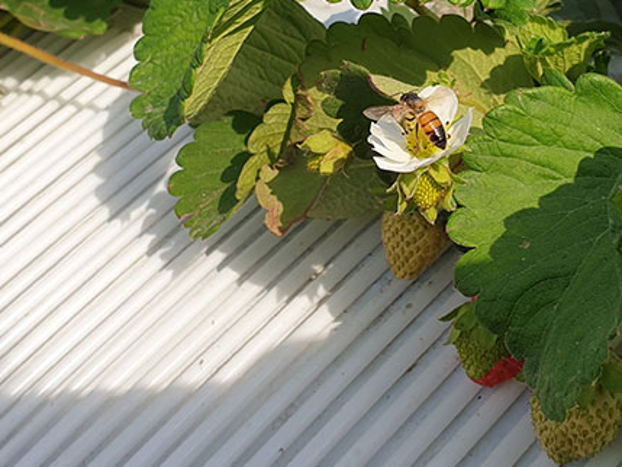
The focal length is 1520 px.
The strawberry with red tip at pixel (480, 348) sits 352 mm from the camera.
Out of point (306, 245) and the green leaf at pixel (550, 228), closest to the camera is the green leaf at pixel (550, 228).
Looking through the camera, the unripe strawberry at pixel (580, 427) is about 336 mm away.
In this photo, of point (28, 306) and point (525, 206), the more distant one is point (28, 306).
